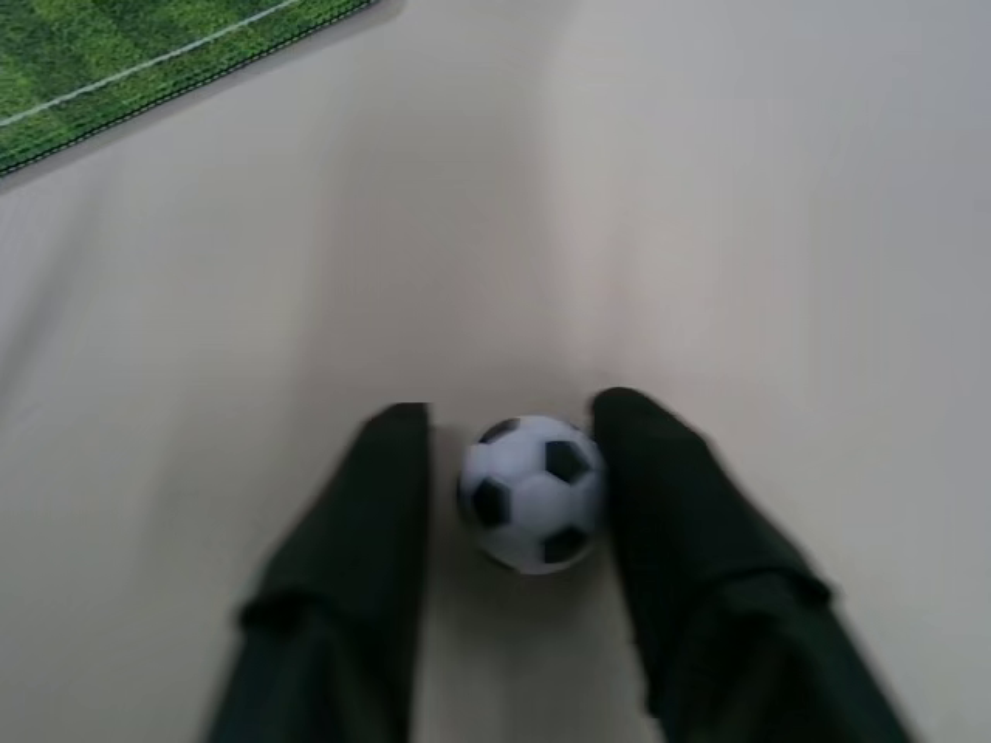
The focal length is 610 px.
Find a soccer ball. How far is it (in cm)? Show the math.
Pixel: (533, 493)
Edges: (531, 415), (531, 575)
Apparent size = 575 - 415 = 160 px
Actual size ≈ 2.1 cm
Distance from the camera = focal length · actual size / apparent size = 610 · 2.1 / 160 = 8.0 cm
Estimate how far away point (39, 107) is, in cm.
14.1
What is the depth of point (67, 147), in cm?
13.6
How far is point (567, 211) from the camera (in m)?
0.130
